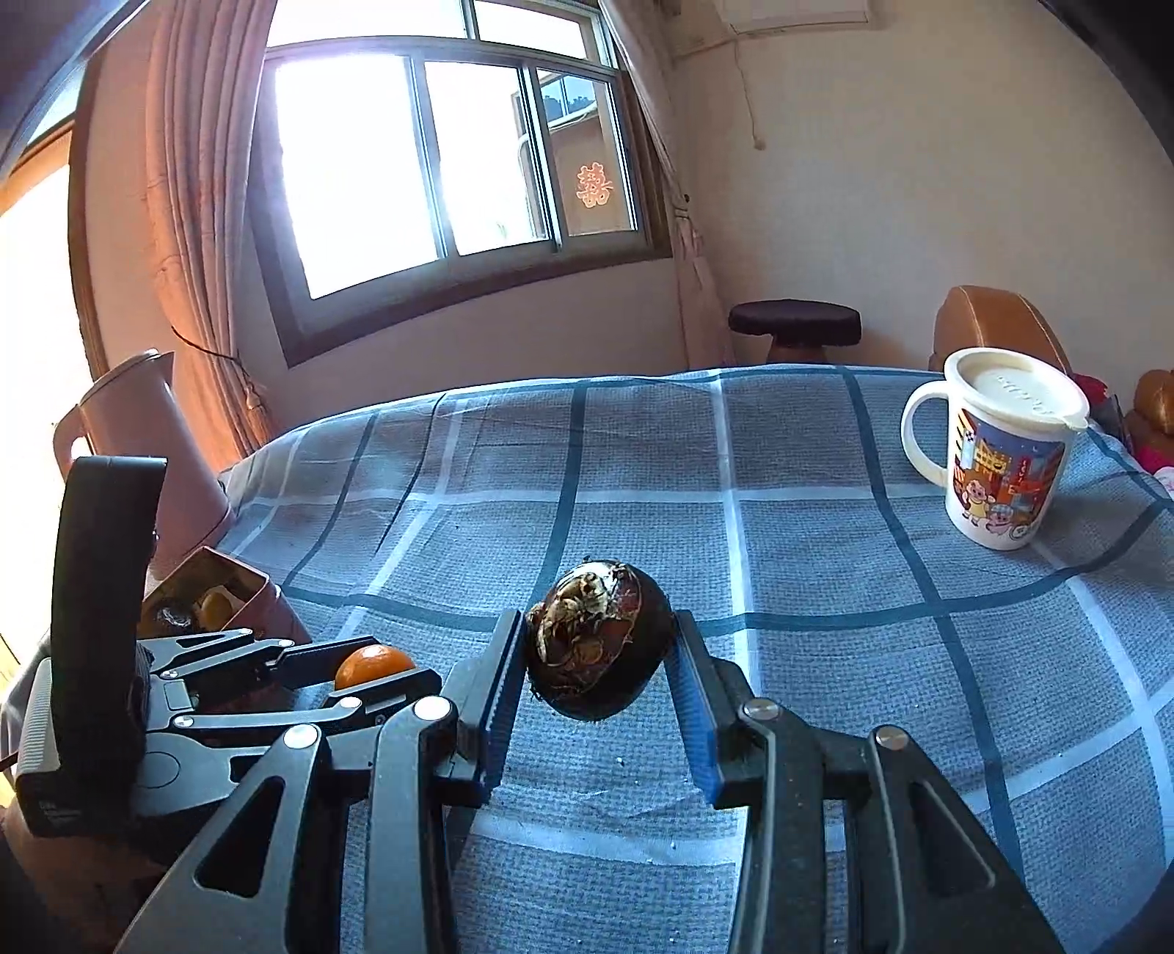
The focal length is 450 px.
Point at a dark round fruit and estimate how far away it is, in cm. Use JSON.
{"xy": [601, 630], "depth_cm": 10.2}
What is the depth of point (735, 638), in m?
0.184
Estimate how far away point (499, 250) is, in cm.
140.2
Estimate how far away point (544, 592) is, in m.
0.239
